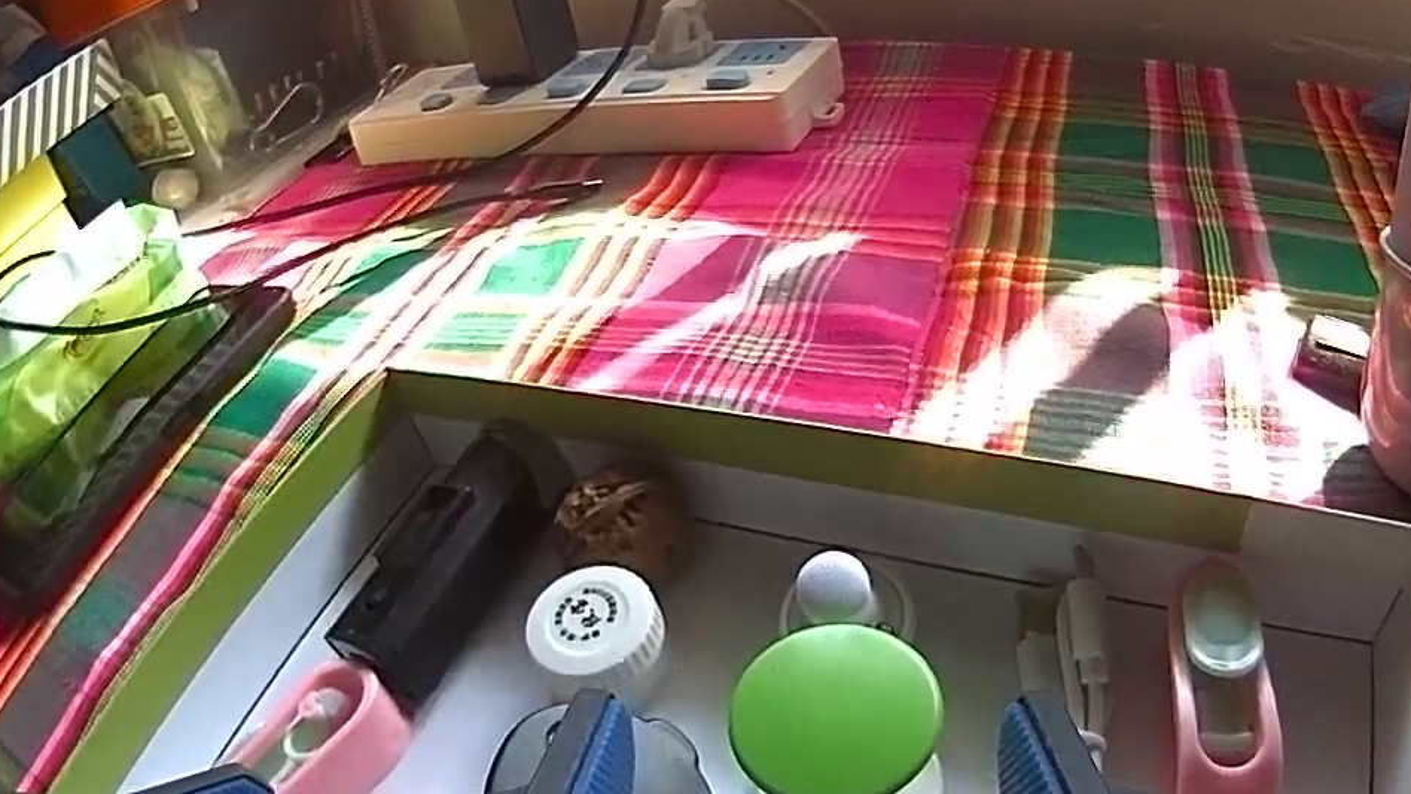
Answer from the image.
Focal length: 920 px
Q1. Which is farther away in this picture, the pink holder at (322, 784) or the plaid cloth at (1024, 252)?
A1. the plaid cloth

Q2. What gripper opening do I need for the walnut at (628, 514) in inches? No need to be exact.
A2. 1 inch

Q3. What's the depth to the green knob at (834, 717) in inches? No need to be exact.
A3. 5 inches

